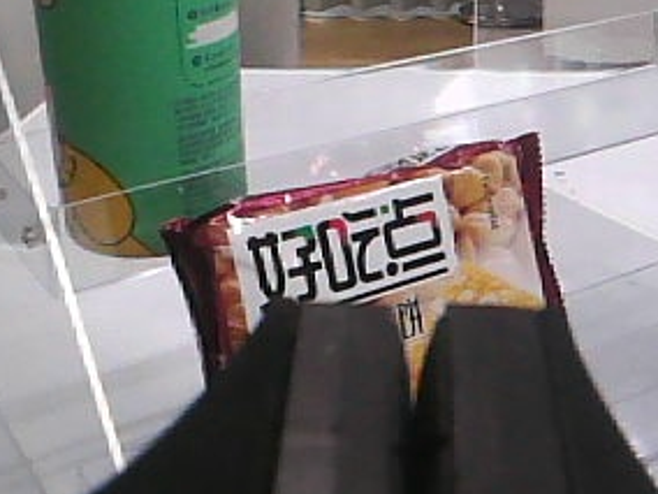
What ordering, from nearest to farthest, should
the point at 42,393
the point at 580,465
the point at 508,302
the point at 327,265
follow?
the point at 580,465, the point at 327,265, the point at 508,302, the point at 42,393

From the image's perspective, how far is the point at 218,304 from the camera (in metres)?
0.36

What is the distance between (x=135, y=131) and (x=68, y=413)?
0.551ft

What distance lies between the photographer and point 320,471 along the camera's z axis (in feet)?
0.29

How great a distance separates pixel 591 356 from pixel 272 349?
1.419 ft

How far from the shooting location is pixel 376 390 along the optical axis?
9.9 cm

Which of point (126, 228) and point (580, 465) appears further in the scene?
point (126, 228)

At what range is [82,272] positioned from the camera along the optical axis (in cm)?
38.5

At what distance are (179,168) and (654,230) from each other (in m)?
0.34

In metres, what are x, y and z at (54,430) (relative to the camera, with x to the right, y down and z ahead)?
(-0.111, 0.073, 0.487)

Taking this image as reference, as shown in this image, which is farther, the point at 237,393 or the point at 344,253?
the point at 344,253

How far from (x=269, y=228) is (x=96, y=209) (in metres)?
0.07

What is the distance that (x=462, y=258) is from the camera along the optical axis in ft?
1.29

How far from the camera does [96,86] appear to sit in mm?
371

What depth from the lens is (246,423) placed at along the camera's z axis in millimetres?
93

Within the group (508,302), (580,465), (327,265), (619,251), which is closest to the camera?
(580,465)

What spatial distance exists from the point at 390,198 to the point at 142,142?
0.08 metres

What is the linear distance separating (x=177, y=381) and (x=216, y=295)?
0.17 metres

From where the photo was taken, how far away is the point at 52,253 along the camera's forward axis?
0.36 m

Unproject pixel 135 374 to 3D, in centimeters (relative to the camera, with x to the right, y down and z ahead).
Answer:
(-8.5, 5.6, 52.3)

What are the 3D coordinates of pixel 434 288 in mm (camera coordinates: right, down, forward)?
(36, 14, 387)

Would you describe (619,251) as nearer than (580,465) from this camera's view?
No

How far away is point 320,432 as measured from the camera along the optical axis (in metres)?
0.09
